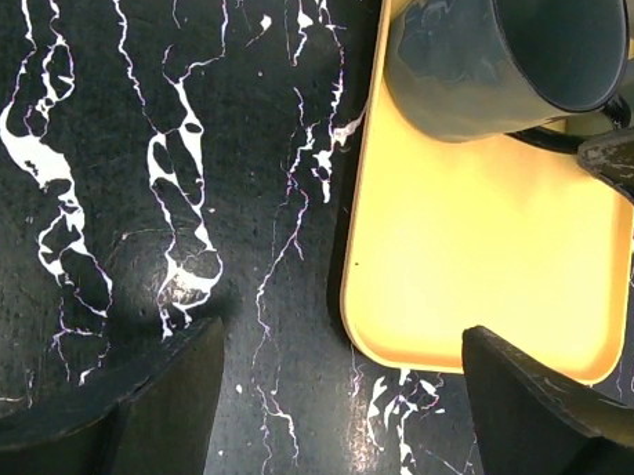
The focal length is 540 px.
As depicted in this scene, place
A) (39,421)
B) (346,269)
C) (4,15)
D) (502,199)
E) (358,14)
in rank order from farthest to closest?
(502,199) → (358,14) → (346,269) → (4,15) → (39,421)

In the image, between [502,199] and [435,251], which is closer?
[435,251]

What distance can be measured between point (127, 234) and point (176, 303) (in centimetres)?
3.6

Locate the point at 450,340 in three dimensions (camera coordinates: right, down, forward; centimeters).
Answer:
(7.7, 5.9, 30.2)

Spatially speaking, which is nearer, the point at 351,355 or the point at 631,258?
the point at 351,355

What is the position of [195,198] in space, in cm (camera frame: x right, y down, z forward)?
(-5.4, -1.7, 24.8)

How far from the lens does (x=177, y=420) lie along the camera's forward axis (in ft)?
0.353

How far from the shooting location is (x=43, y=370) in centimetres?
21.7

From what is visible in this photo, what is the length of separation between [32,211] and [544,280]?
0.288m

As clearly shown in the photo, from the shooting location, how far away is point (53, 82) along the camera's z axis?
0.226 metres

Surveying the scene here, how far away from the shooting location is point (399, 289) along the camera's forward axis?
0.289 m

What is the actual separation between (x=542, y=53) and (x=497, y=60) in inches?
3.42

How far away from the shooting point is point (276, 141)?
266mm

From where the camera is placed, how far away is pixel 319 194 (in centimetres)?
27.5

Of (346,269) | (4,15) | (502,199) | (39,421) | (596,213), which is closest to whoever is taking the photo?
(39,421)

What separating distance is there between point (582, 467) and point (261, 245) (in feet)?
0.657

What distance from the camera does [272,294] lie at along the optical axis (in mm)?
261

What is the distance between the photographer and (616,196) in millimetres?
372

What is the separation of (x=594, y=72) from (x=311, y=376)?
0.667 ft

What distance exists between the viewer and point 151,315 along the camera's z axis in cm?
23.6

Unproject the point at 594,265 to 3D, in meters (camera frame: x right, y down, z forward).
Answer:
(0.192, 0.019, 0.359)

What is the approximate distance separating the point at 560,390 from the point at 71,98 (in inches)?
8.45

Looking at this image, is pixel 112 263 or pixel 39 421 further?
pixel 112 263
